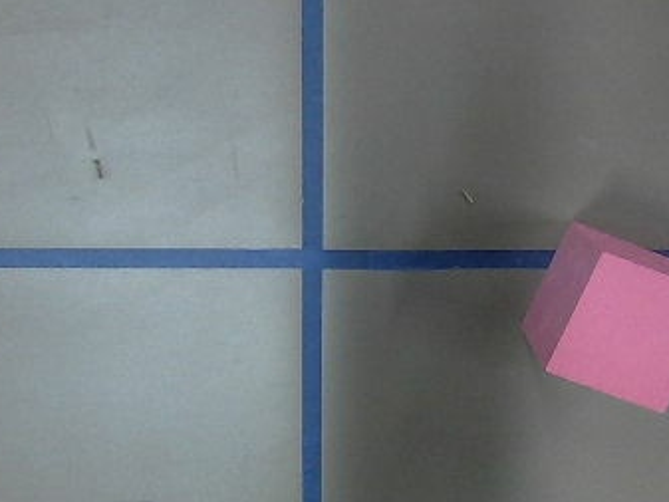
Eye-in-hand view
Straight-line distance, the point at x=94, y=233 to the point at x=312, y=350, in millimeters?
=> 120
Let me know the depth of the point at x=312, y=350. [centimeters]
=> 46.5
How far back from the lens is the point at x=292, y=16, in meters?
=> 0.426
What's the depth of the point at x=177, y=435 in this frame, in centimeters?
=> 47.7
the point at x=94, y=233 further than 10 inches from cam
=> yes
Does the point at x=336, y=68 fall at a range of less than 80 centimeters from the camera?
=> yes
